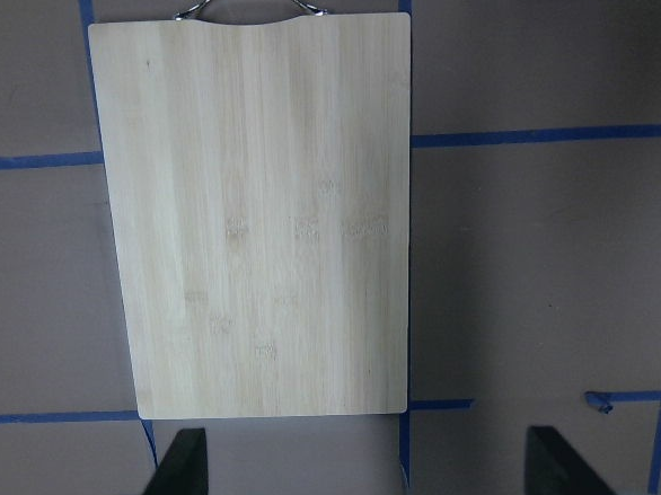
Estimate how far from the lens the spot at pixel x=532, y=265 is. Use a full sentence.
Answer: The camera sees the spot at pixel x=532, y=265 at a depth of 44.7 cm.
Estimate how far from the lens the spot at pixel x=20, y=414 is. Use a full sentence.
Answer: The camera sees the spot at pixel x=20, y=414 at a depth of 47.9 cm.
Estimate how far from the lens the spot at pixel x=267, y=85 is. Use a full sentence.
Answer: The camera sees the spot at pixel x=267, y=85 at a depth of 40.5 cm.
Estimate how far from the lens the spot at pixel x=120, y=41 is. Use a full sentence.
Answer: The camera sees the spot at pixel x=120, y=41 at a depth of 39.6 cm.
Estimate how far from the lens the spot at pixel x=263, y=480 is. Use a full sentence.
Answer: The camera sees the spot at pixel x=263, y=480 at a depth of 49.8 cm.
